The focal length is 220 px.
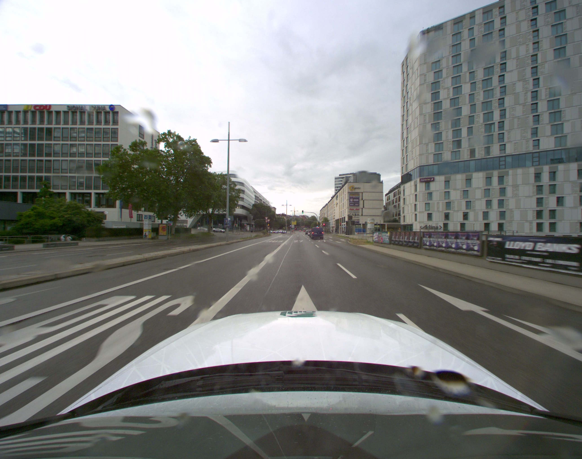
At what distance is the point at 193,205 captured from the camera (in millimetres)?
36410

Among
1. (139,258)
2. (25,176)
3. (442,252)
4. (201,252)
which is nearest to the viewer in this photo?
(442,252)

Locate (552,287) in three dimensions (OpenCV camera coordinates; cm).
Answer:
(619, 141, 525)

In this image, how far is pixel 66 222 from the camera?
1272 inches

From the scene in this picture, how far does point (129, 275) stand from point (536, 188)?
76.8m

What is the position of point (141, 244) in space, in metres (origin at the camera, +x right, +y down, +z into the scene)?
(-18.92, 1.95, 26.81)

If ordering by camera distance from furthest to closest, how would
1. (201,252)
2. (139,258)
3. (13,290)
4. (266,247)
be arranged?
(266,247)
(201,252)
(139,258)
(13,290)

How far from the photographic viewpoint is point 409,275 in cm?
737

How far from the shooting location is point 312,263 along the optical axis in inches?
395

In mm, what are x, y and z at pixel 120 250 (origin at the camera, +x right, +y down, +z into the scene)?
(-14160, 1828, 17677)

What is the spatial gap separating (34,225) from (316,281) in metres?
40.4

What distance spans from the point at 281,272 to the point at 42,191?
5622cm

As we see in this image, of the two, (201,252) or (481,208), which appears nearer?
(201,252)

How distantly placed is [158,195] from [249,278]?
3159 centimetres

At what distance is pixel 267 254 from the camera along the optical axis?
44.5ft

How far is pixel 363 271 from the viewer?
811 centimetres

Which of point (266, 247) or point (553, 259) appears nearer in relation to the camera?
point (553, 259)

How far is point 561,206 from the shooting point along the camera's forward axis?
4905cm

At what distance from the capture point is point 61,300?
5.05m

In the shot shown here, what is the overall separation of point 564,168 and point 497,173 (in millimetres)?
11346

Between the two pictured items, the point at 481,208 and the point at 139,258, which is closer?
the point at 139,258

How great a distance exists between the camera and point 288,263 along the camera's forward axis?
33.7 feet

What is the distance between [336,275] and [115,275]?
25.8 ft
